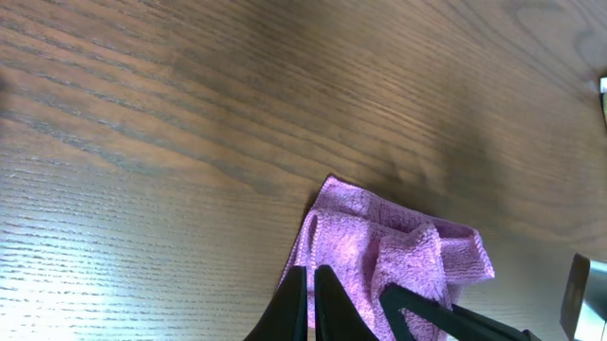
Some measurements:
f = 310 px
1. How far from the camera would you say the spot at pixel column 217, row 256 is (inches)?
8.4
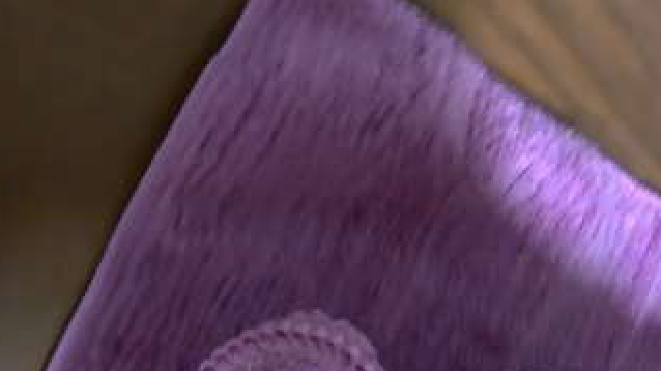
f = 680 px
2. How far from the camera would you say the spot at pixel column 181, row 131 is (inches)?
4.9
